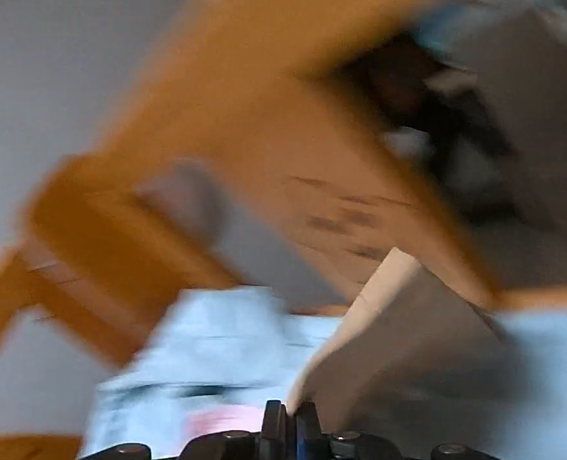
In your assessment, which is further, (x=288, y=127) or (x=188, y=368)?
(x=188, y=368)

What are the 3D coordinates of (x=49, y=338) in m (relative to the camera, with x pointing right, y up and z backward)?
(-0.997, -0.434, -1.848)

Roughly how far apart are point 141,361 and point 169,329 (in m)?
0.04

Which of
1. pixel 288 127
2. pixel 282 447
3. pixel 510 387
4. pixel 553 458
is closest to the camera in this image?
pixel 282 447

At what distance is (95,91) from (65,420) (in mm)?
1557

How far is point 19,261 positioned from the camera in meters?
0.46

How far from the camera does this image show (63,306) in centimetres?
48.4

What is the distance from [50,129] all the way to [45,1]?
75.5 centimetres

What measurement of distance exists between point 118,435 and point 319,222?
0.30 m

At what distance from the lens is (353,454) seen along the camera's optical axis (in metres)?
0.09

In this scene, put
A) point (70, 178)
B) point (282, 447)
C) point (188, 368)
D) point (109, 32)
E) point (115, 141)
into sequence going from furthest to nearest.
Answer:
point (109, 32) > point (70, 178) > point (188, 368) > point (115, 141) > point (282, 447)

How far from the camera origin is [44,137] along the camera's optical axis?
205.3 cm

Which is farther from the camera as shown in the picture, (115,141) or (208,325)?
(208,325)

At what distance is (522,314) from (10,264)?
47.5 cm

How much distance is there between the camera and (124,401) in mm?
414

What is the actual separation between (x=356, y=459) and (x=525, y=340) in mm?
163

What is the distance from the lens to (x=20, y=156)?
6.483ft

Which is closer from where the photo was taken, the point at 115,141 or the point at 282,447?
the point at 282,447

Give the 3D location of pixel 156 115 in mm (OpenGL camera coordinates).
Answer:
(-73, 68, -271)

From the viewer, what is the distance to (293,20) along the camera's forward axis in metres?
0.18

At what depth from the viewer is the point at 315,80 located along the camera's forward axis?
8.15 inches

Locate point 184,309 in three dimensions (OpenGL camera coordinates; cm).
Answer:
(-8.7, -6.9, -41.9)

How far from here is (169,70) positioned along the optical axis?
0.24 meters
